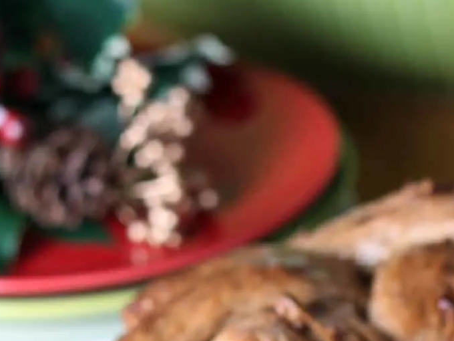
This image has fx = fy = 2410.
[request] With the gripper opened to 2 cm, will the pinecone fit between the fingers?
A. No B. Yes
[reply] A
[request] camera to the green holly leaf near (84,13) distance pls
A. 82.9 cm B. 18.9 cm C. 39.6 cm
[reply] A
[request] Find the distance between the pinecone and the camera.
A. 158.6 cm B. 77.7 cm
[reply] B
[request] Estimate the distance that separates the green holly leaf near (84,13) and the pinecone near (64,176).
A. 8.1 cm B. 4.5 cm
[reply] A
